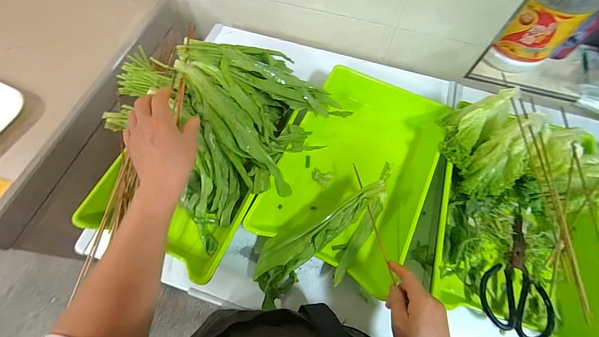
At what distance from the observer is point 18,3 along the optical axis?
2.092 feet

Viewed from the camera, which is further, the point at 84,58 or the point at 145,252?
the point at 84,58

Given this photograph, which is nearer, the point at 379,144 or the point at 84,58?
the point at 379,144

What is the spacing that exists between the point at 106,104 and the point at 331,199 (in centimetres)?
54.2

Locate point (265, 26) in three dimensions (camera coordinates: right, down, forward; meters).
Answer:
(-0.096, -0.403, 0.791)

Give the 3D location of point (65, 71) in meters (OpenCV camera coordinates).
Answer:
(-0.622, -0.259, 0.740)

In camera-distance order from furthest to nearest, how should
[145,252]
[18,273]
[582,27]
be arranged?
[18,273], [582,27], [145,252]

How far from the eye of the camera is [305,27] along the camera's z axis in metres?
0.74

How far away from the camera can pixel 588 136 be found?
21.19 inches

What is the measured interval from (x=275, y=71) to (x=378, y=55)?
35.8cm

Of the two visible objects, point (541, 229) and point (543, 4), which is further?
point (543, 4)

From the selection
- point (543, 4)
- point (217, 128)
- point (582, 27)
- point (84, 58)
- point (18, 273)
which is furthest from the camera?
point (18, 273)

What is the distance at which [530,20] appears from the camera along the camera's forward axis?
1.990ft

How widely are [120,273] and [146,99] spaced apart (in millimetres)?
219

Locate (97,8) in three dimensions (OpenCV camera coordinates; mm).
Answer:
(-525, -417, 724)

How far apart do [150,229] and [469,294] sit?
1.670ft

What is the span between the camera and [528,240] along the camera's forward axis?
0.51 m

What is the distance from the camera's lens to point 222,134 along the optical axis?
471 millimetres

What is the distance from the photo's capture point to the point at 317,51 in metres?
0.70

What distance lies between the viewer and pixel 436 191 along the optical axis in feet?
1.78

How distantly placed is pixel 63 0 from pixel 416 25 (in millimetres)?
860

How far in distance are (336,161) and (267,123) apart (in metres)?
0.16

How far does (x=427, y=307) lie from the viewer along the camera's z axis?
1.121 feet
